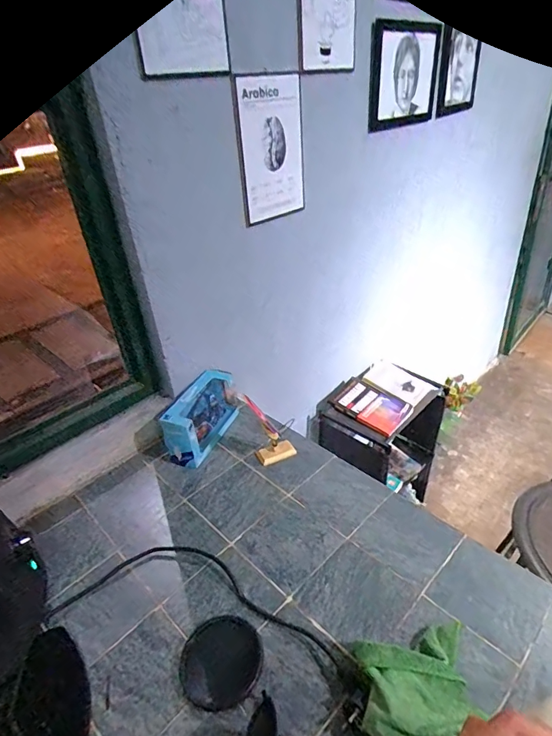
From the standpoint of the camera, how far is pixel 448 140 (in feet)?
5.548

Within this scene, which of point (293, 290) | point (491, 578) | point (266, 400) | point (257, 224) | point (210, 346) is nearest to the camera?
point (491, 578)

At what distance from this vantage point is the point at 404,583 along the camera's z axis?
2.357 feet

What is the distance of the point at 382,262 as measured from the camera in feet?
5.518

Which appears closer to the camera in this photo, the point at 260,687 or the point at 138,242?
the point at 260,687

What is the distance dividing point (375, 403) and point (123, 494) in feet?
2.881

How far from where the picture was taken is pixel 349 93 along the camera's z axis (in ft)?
3.898

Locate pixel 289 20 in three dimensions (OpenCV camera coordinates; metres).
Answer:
(0.030, -0.759, 0.952)

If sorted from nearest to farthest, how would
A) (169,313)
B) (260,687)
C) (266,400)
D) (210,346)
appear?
(260,687), (169,313), (210,346), (266,400)

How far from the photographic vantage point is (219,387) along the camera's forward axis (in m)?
1.113

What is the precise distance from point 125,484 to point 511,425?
92.54 inches

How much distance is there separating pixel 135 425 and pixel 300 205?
2.397ft

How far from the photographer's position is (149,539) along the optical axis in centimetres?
83.4

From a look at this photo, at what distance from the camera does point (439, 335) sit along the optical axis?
7.698ft

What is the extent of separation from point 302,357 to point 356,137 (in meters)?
0.729

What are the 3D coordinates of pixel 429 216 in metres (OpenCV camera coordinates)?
(0.628, -0.616, 1.781)

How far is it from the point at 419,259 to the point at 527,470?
3.995ft

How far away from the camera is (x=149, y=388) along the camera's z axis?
109.8cm

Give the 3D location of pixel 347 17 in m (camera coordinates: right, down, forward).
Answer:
(0.177, -0.865, 1.078)

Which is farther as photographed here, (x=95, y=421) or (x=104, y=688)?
(x=95, y=421)

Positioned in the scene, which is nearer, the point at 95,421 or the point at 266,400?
the point at 95,421

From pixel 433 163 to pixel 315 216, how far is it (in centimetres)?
67.7

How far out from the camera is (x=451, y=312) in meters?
2.324
